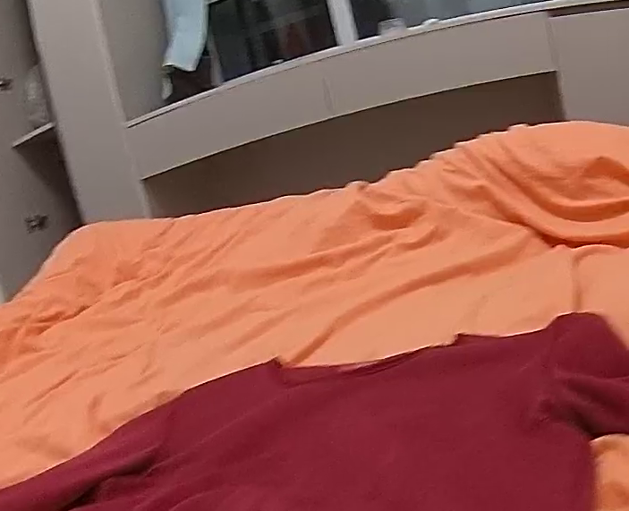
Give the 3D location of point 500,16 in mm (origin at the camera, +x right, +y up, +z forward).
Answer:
(500, 723, 1823)

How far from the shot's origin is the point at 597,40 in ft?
5.780

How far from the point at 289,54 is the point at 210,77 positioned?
51.8 cm

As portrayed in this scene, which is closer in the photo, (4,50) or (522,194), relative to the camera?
(522,194)

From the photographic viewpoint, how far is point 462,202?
1043 millimetres

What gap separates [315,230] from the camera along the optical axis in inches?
46.29

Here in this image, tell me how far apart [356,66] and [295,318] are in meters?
1.279

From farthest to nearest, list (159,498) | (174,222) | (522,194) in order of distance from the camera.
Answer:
1. (174,222)
2. (522,194)
3. (159,498)

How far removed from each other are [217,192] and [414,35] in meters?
0.877

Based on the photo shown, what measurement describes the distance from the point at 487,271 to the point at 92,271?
969 millimetres

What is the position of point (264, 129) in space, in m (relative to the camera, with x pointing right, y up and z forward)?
(-0.168, 0.403, 2.098)

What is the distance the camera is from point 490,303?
0.711 meters

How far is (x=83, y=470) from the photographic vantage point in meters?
0.572

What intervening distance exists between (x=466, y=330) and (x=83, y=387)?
54.8cm

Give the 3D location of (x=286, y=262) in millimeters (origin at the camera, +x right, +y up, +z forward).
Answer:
(-47, -11, 1131)

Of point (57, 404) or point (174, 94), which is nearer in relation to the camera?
point (57, 404)

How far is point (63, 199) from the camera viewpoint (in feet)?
8.567

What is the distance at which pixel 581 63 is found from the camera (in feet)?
5.875

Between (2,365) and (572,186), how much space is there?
103.4cm

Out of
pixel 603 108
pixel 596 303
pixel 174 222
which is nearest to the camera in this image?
pixel 596 303

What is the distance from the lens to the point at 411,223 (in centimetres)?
106.9

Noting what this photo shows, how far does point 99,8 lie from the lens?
2.169m

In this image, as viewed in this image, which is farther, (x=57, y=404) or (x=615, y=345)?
(x=57, y=404)
